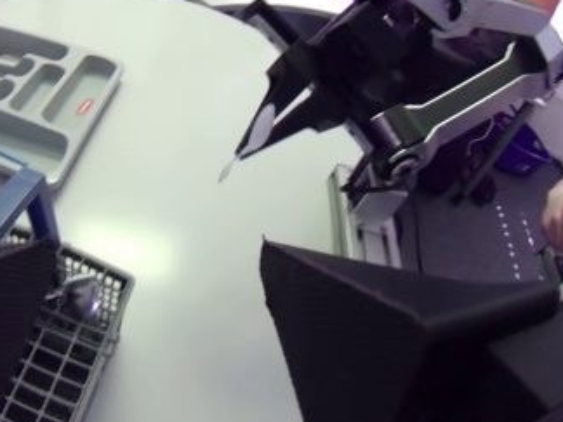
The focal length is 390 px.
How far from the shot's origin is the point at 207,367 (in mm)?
372

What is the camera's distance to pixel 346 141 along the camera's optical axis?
0.701m

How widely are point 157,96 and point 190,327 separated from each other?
15.05 inches

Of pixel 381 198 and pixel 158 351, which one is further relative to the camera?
pixel 381 198

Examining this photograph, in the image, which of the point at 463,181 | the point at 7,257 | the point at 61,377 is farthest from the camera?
the point at 463,181

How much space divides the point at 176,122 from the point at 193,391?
39.1cm

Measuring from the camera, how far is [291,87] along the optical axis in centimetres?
28.3

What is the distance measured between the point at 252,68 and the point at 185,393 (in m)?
0.612

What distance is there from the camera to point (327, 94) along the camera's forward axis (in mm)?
289

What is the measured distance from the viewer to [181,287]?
1.357 feet

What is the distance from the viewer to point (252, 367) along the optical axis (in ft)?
1.284

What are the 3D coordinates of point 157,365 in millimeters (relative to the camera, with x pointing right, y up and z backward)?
(-111, -155, -352)

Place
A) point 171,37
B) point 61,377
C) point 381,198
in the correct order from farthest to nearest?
point 171,37 > point 381,198 > point 61,377

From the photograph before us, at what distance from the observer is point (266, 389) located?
38.2 cm

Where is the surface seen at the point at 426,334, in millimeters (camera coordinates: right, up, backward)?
(20, -16, -48)

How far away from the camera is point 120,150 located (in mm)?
495

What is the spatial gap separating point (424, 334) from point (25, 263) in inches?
3.30

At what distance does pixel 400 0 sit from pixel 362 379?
310 millimetres

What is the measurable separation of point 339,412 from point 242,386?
339 millimetres

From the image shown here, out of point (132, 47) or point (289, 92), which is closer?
point (289, 92)

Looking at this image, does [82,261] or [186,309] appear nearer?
[82,261]

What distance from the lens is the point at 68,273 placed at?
255 mm

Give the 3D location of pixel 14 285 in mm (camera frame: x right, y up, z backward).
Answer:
(-58, -19, -73)
